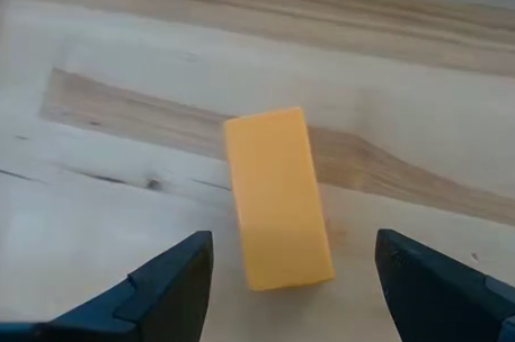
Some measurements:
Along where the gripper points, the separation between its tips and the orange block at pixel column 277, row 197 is 2.0 cm.
